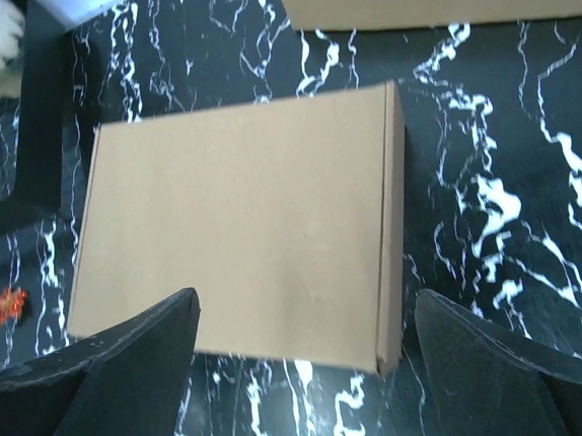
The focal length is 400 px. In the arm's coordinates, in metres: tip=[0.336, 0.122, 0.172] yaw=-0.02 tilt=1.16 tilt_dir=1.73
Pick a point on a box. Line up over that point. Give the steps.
Box: pixel (262, 207)
Spot straight below the gripper: (369, 317)
Error right in the image ~ -0.071 m
Error up in the image ~ 0.078 m
Image right, in the arm's axes = (cos(yaw), sin(yaw)) = (cos(-0.02), sin(-0.02)) = (1.000, -0.020)
Image up, in the arm's axes = (-sin(yaw), cos(yaw)) = (0.020, 1.000)
Move = error right * image right + error up * image up = -0.071 * (1.000, -0.020) + 0.078 * (0.020, 1.000) = (-0.069, 0.079) m
Goal = tip + move = (0.336, 0.122) + (-0.069, 0.079) = (0.267, 0.201) m
Distance to move = sqrt((-0.069)**2 + 0.079**2) = 0.105 m
Lined up already (within 0.02 m)? 0.105 >= 0.02, so no
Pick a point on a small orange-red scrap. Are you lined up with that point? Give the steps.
Small orange-red scrap: pixel (7, 306)
Spot straight below the gripper: (369, 317)
Error right in the image ~ -0.412 m
Error up in the image ~ 0.030 m
Image right, in the arm's axes = (cos(yaw), sin(yaw)) = (cos(-0.02), sin(-0.02)) = (1.000, -0.020)
Image up, in the arm's axes = (-sin(yaw), cos(yaw)) = (0.020, 1.000)
Move = error right * image right + error up * image up = -0.412 * (1.000, -0.020) + 0.030 * (0.020, 1.000) = (-0.411, 0.038) m
Goal = tip + move = (0.336, 0.122) + (-0.411, 0.038) = (-0.075, 0.160) m
Distance to move = sqrt((-0.411)**2 + 0.038**2) = 0.413 m
Lined up (within 0.02 m)? 0.413 >= 0.02, so no
